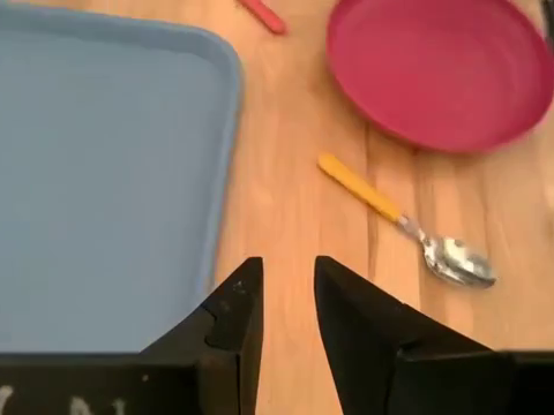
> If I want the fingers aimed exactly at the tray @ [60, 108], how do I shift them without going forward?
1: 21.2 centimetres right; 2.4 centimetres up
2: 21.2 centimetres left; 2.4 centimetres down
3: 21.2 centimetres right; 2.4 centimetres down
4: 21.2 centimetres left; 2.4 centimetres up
4
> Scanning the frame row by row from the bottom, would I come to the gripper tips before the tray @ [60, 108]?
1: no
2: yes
2
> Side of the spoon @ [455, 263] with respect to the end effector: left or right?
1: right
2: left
1
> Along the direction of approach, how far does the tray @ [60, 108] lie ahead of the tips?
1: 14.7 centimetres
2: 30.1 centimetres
2
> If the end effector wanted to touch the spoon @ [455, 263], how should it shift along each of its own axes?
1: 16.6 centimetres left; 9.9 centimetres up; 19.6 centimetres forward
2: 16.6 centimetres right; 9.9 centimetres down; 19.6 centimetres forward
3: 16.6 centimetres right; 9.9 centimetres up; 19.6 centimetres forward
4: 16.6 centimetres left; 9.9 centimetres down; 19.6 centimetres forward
2
